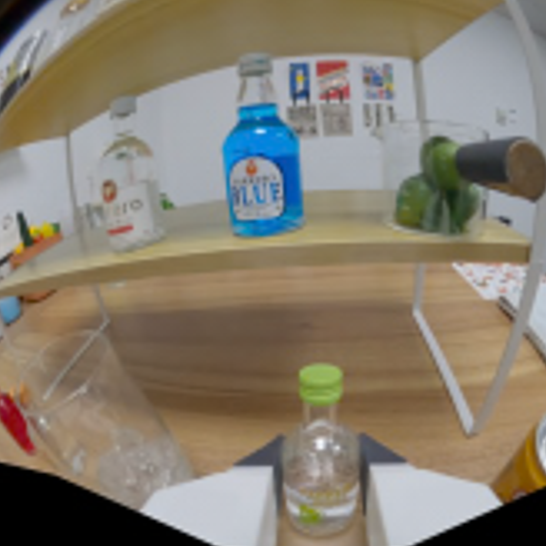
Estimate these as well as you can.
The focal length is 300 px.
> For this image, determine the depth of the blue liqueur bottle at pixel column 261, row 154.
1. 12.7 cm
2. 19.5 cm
1
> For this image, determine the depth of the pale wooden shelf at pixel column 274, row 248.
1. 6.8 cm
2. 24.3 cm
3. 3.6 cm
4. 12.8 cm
4
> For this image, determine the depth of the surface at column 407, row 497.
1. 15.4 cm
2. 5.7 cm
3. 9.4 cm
2
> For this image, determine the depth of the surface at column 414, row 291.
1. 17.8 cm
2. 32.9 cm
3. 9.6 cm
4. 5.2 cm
2
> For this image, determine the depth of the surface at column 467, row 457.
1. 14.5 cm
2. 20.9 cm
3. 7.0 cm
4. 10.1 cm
1
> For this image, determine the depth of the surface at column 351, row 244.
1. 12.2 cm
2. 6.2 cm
1
